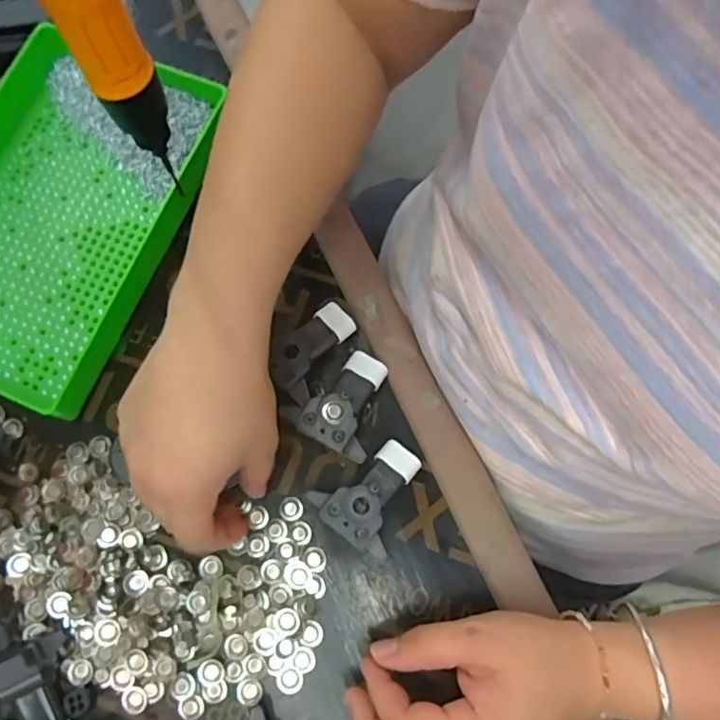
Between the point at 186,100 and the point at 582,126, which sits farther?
the point at 186,100

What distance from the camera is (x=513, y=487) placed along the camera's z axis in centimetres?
36.7

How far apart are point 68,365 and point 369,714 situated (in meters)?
0.275

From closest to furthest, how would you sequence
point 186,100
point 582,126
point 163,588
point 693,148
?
point 693,148 < point 582,126 < point 163,588 < point 186,100

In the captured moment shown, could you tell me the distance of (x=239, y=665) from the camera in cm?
32.1

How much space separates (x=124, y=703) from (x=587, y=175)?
14.20 inches

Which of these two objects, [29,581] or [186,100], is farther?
[186,100]

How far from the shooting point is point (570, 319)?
274 mm

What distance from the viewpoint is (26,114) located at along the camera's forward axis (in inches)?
16.67

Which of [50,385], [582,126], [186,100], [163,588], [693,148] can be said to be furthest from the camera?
[186,100]

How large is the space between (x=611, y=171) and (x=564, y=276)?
49 millimetres

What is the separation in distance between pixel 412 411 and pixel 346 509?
76mm

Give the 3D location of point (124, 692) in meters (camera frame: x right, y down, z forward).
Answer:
(-0.137, 0.194, 0.317)

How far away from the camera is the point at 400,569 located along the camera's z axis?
0.343m

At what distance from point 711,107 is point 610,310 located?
79mm

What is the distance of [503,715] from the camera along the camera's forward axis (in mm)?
253

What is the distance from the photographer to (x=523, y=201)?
267 mm

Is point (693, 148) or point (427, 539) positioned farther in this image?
point (427, 539)

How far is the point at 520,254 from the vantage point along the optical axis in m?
0.283

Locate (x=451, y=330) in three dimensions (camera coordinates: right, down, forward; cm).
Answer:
(5.5, -1.6, 35.6)

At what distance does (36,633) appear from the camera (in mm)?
325

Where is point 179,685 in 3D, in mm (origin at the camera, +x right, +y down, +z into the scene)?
(-105, 190, 319)

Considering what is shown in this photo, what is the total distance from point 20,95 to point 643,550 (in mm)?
550
